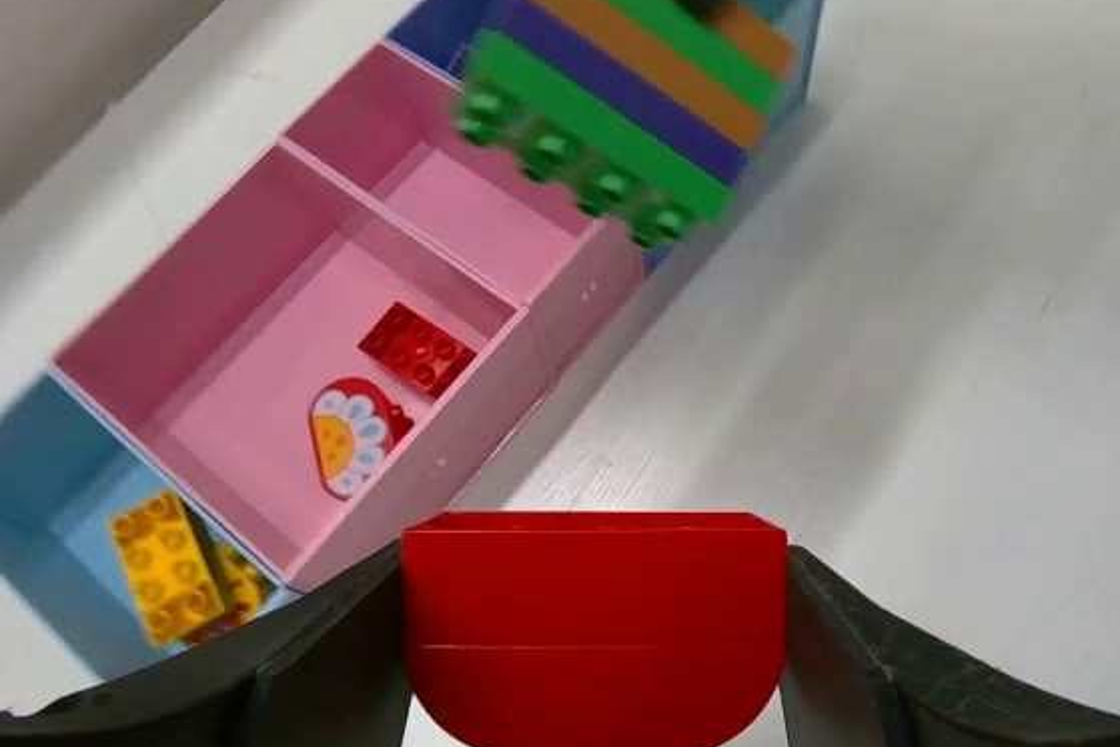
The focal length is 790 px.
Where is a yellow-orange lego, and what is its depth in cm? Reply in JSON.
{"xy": [175, 591], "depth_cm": 32.8}
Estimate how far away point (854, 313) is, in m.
0.404
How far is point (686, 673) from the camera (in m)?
0.131
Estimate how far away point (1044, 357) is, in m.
0.387
